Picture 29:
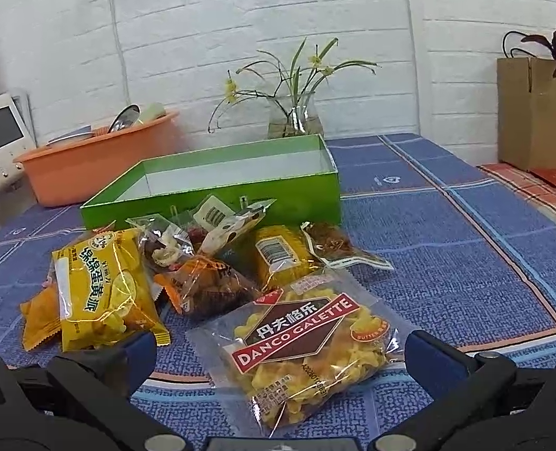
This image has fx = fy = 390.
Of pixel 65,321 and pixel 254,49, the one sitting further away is pixel 254,49.
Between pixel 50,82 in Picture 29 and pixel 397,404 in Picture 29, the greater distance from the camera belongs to pixel 50,82 in Picture 29.
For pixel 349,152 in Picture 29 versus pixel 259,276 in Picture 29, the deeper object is pixel 349,152 in Picture 29.
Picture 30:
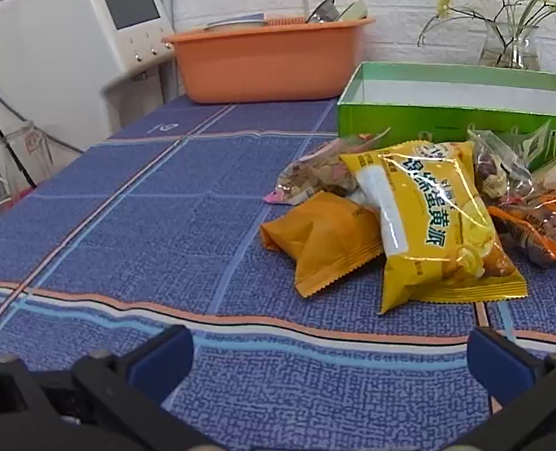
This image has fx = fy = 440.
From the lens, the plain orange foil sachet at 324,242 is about 25.0 cm away.
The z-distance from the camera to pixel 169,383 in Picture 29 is 23.3 cm.
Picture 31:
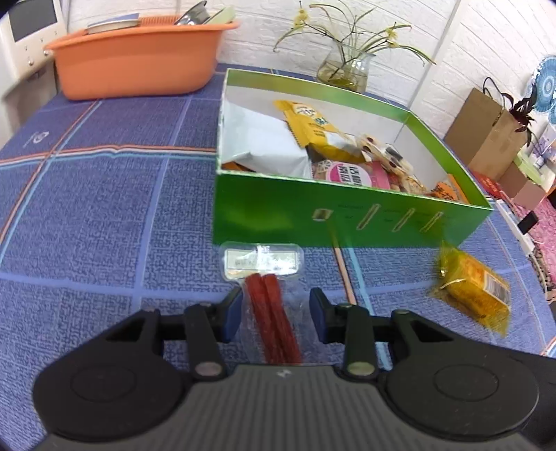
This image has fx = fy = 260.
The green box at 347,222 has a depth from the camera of 18.7 cm.
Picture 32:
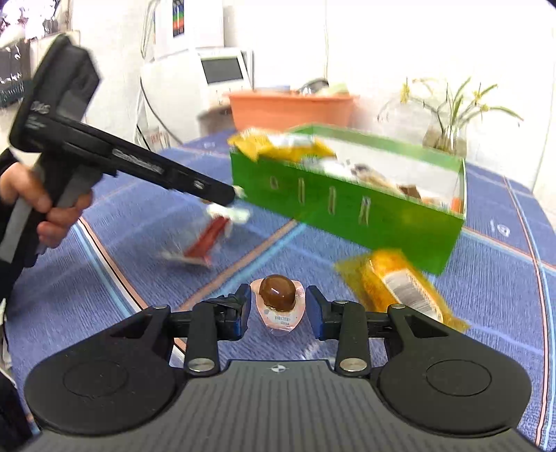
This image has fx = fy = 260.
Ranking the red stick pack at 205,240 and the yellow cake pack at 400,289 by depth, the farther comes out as the red stick pack.
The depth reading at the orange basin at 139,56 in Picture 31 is 25.0 cm.
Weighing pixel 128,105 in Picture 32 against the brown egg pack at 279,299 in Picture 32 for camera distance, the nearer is the brown egg pack at 279,299 in Picture 32.
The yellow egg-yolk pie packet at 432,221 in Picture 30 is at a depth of 23.2 cm.
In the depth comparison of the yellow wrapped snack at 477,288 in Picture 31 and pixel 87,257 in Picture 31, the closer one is pixel 87,257 in Picture 31.
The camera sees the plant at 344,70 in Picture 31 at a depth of 43.5 cm.
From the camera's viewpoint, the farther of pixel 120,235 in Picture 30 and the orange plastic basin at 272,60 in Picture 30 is the orange plastic basin at 272,60 in Picture 30.
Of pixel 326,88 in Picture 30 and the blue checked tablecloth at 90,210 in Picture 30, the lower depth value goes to the blue checked tablecloth at 90,210 in Picture 30.
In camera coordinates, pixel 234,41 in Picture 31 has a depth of 46.6 cm.
